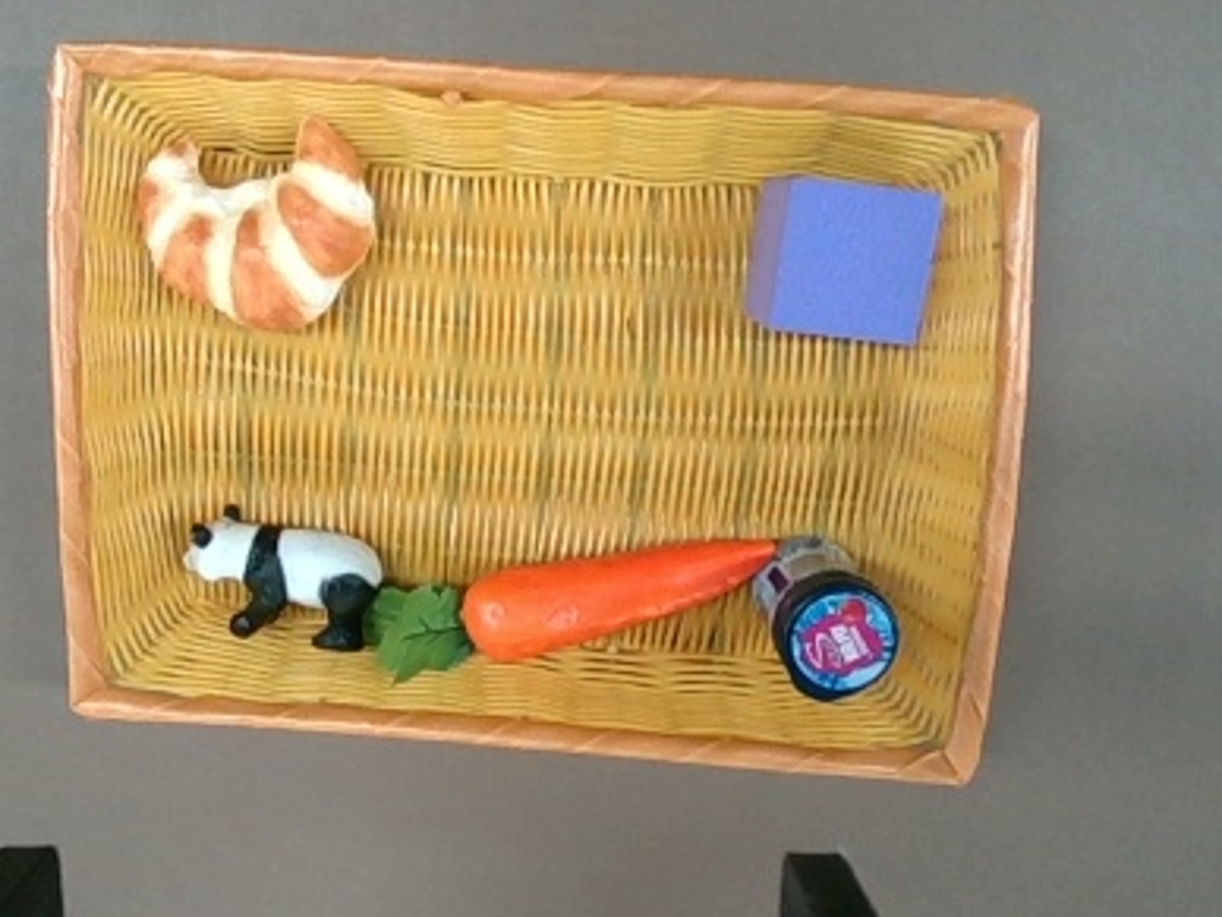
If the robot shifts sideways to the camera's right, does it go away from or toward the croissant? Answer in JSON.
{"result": "away from"}

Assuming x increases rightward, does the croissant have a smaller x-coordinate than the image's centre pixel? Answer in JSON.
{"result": "yes"}

